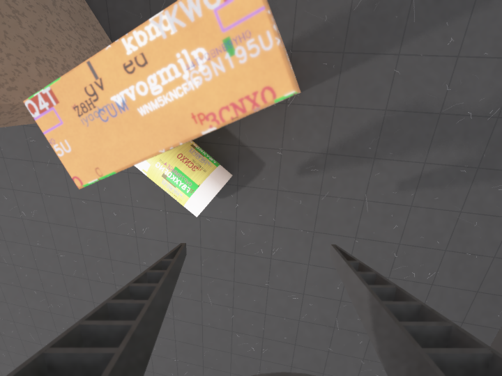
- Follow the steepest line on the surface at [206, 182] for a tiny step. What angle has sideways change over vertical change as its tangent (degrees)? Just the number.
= 50
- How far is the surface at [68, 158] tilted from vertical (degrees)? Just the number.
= 90
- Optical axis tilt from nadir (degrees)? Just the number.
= 23
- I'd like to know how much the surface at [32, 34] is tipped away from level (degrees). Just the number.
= 90
